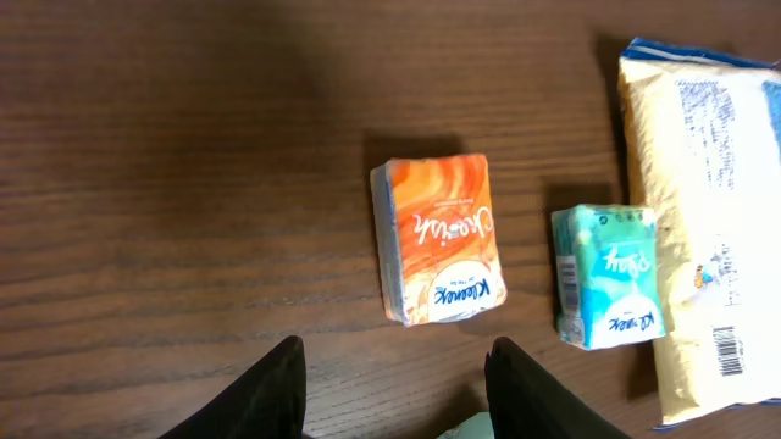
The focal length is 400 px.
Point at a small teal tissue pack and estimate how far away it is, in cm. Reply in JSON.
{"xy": [609, 274], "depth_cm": 19.6}
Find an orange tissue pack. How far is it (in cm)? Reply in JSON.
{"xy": [439, 238], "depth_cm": 17.0}
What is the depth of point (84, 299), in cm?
15.7
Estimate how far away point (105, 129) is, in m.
0.163
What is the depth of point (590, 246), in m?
0.197
